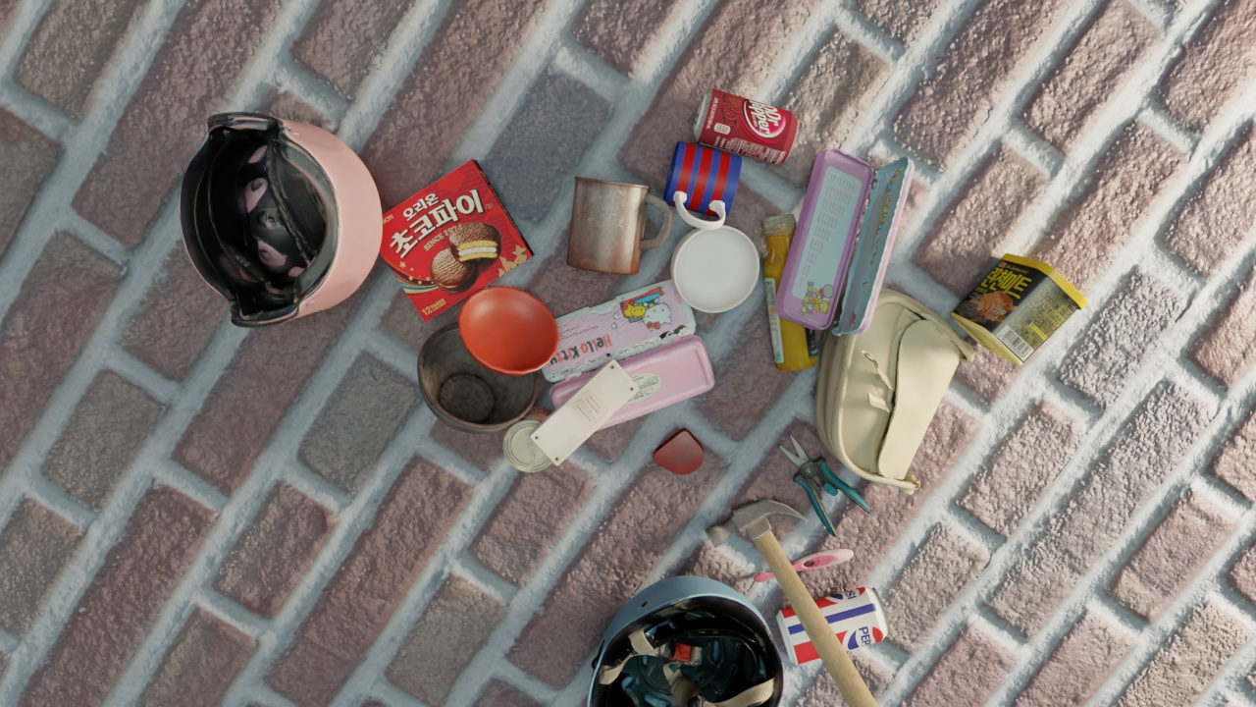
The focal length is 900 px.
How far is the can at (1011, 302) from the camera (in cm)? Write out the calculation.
Edges: (1052, 266), (978, 343)
True size ≈ 12.6 cm
Size in pixels = √((1052 − 978)² + (343 − 266)²) = 107 px
Depth = focal length × true size ÷ size in pixels = 900 × 12.6 ÷ 107 = 106.0 cm
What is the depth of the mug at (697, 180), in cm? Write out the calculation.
Edges: (668, 172), (737, 191)
True size ≈ 8.2 cm
Size in pixels = √((737 − 668)² + (191 − 172)²) = 72 px
Depth = focal length × true size ÷ size in pixels = 900 × 8.2 ÷ 72 = 102.5 cm
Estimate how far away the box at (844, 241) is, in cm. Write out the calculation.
Edges: (862, 161), (813, 329)
True size ≈ 20.1 cm
Size in pixels = √((862 − 813)² + (329 − 161)²) = 175 px
Depth = focal length × true size ÷ size in pixels = 900 × 20.1 ÷ 175 = 103.4 cm
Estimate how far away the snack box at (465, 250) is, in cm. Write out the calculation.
Edges: (394, 275), (503, 206)
True size ≈ 15.5 cm
Size in pixels = √((503 − 394)² + (275 − 206)²) = 129 px
Depth = focal length × true size ÷ size in pixels = 900 × 15.5 ÷ 129 = 108.1 cm
